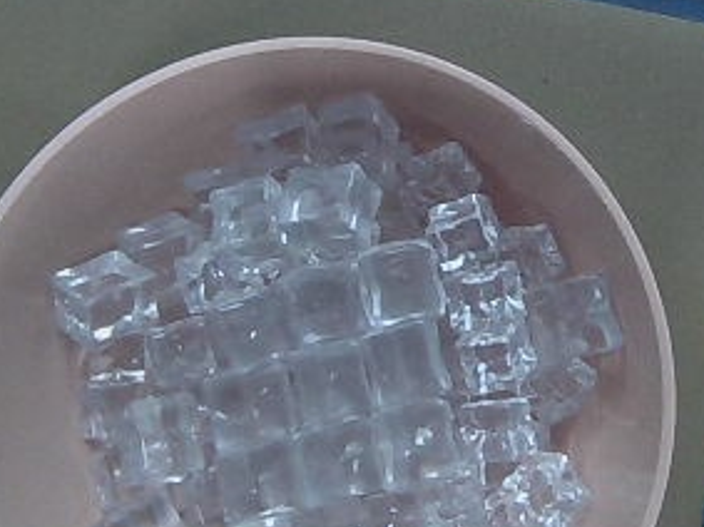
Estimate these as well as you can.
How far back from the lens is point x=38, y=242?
Roughly 0.351 m.

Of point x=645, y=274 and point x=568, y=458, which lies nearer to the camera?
Point x=645, y=274.

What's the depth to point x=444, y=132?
Roughly 0.362 m.

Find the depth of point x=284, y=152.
Roughly 0.366 m.

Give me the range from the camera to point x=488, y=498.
Roughly 0.363 m.

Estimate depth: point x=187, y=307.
Roughly 0.376 m.

